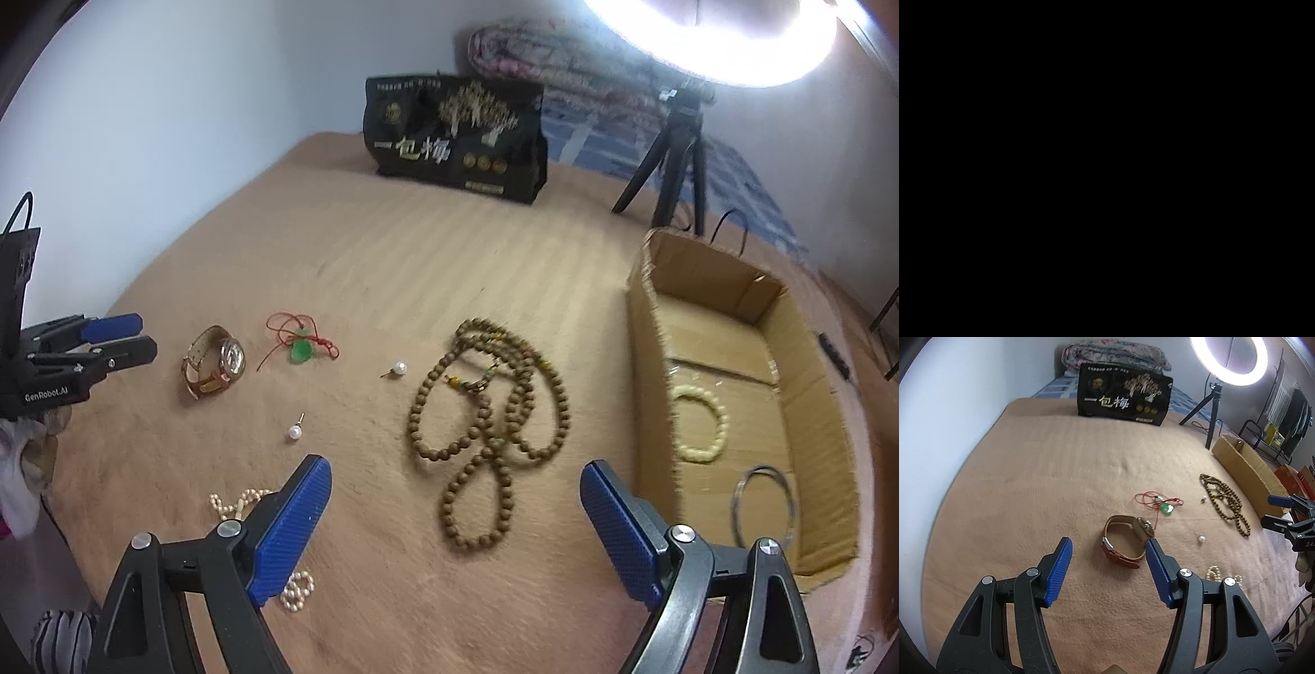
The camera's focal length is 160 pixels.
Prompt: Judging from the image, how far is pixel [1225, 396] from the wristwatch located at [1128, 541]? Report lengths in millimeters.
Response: around 2208 millimeters

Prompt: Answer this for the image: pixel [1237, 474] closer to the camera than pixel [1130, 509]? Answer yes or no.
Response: no

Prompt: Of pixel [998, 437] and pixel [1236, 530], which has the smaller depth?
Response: pixel [1236, 530]

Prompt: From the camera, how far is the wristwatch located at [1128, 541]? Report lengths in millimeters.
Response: around 185 millimeters

